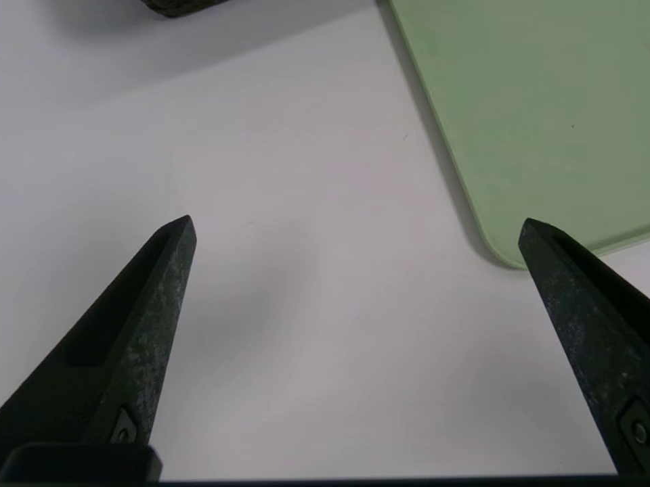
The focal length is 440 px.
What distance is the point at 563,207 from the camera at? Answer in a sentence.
The point at 563,207 lies at roughly 288 millimeters from the camera.

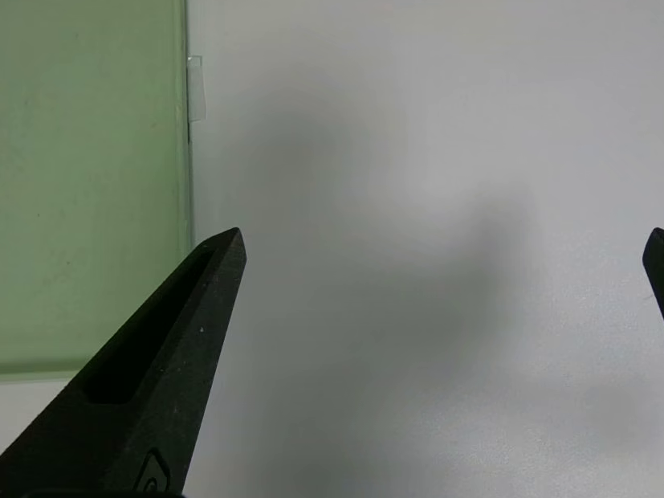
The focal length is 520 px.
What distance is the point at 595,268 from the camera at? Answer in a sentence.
The point at 595,268 lies at roughly 206 millimeters from the camera.

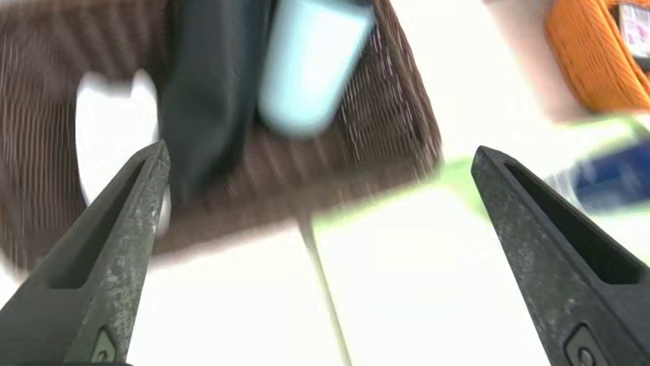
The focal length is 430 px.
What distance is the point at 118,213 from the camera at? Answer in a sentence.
The point at 118,213 lies at roughly 88 millimeters from the camera.

